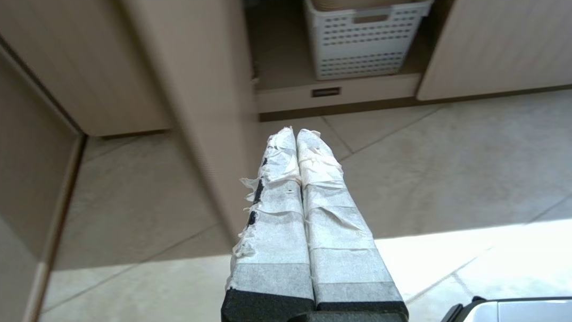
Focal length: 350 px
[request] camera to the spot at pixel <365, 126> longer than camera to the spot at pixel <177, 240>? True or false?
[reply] True.
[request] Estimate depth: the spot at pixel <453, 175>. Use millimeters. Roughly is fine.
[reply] Approximately 818 mm.
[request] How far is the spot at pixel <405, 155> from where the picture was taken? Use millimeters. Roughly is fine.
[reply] Approximately 854 mm.
